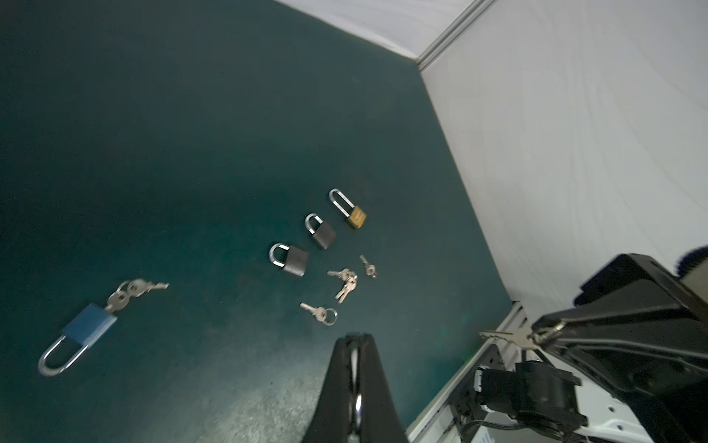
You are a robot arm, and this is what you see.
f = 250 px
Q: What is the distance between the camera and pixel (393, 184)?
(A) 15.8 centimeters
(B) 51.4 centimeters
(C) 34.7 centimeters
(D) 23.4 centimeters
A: B
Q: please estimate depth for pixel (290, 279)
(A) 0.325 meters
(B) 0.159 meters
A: A
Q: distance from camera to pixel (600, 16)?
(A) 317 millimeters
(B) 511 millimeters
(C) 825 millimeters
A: B
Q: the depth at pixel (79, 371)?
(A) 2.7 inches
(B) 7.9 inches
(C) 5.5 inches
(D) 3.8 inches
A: B
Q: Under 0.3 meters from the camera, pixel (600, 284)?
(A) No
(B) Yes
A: B
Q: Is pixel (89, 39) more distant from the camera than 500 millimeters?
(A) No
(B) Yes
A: A
